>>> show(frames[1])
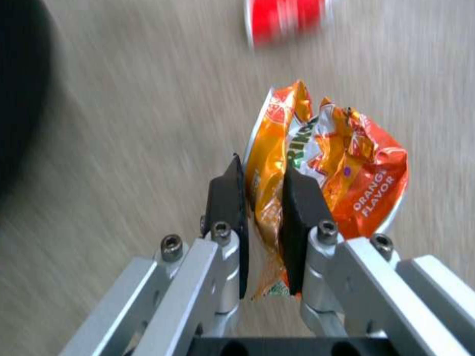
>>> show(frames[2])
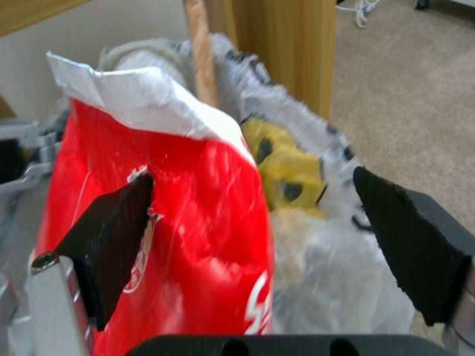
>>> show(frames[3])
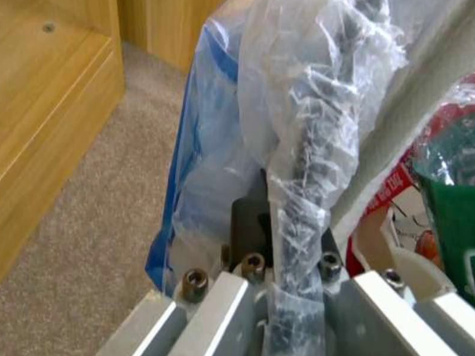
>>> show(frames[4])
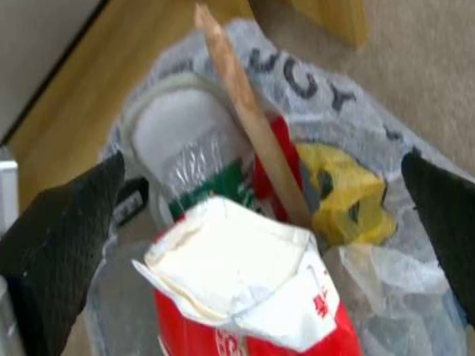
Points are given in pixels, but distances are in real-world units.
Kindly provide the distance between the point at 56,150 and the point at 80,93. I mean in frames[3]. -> Approx. 6.3 centimeters
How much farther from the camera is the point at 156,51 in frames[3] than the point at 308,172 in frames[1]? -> 41.4 centimeters
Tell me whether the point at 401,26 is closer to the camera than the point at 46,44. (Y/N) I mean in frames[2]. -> N
